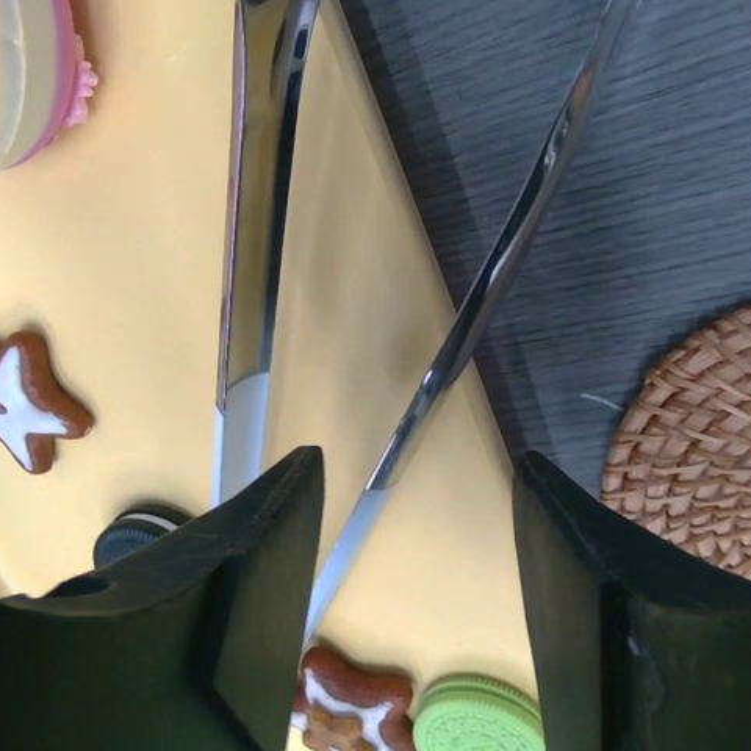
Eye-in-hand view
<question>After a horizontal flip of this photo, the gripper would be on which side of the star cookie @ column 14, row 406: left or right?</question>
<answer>Left</answer>
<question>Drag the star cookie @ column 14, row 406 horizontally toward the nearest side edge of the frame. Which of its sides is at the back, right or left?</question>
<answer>Right</answer>
